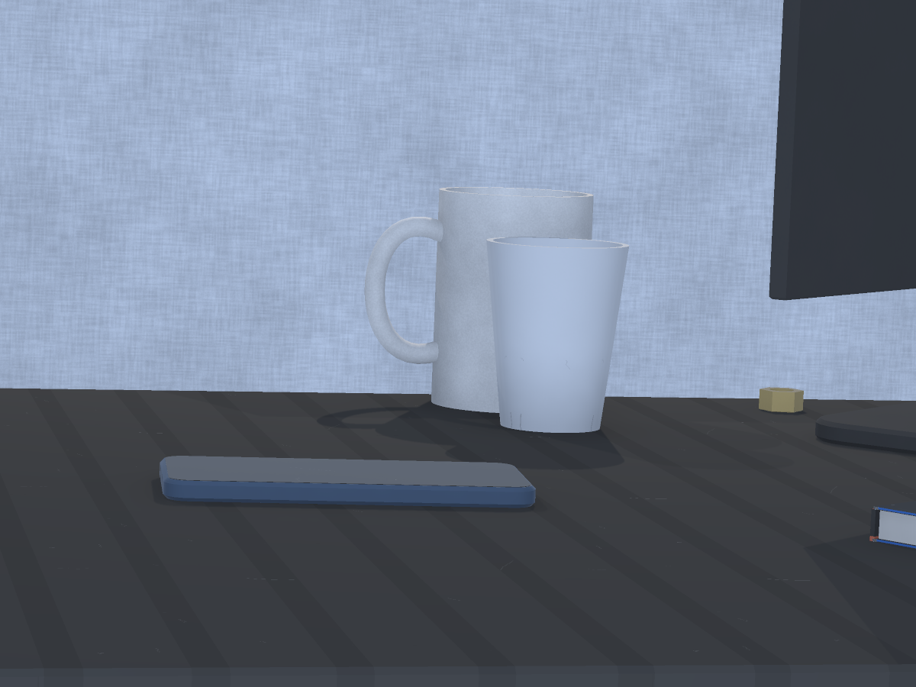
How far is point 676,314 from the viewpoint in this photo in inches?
77.01

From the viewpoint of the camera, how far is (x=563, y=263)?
4.688ft

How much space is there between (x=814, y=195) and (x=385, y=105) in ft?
2.18

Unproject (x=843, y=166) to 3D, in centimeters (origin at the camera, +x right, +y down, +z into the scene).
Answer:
(15.9, -7.3, 129.0)

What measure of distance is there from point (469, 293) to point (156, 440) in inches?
8.24

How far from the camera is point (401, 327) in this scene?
1.92 metres

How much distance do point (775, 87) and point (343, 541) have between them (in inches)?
35.28

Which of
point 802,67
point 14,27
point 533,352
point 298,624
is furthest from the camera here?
point 14,27

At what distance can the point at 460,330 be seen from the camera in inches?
59.72

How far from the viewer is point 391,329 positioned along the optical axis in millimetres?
1526

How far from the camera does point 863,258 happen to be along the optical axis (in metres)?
1.31

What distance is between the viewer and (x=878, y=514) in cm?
116.8

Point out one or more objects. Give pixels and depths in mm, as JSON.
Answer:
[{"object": "phone", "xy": [344, 482], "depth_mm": 1210}, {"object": "nut", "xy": [781, 399], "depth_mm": 1559}]

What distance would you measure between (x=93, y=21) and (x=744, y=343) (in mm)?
455

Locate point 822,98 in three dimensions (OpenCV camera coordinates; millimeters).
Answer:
(149, -100, 1272)

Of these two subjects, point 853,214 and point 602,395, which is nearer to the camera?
point 853,214

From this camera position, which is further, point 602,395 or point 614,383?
point 614,383

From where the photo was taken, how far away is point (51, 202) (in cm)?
186.8
